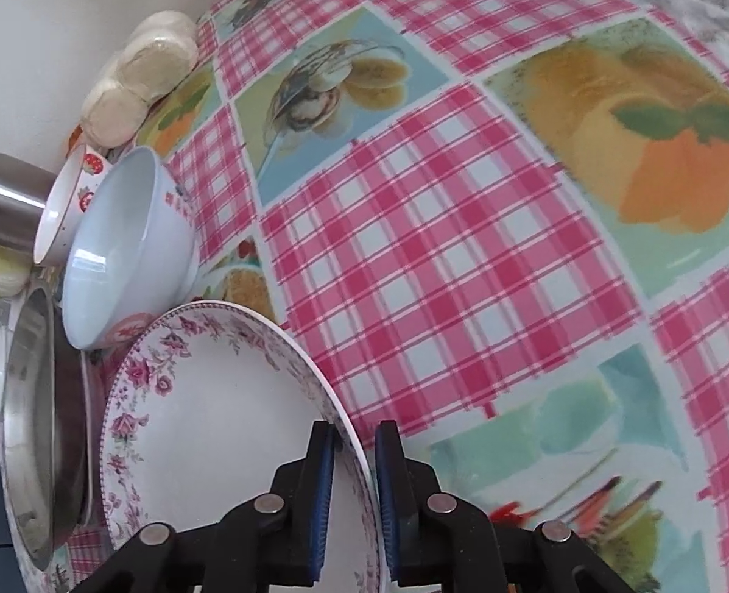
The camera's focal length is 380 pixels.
Input: More than 17 centimeters between the camera and the checked table @ 464,270? Return a boolean.
Output: False
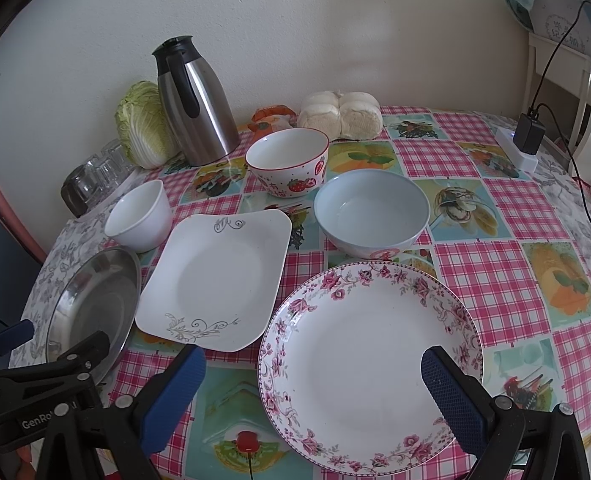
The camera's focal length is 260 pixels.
Input: More than 30 centimeters between the camera and the surface at 313,353? Return a boolean.
Output: False
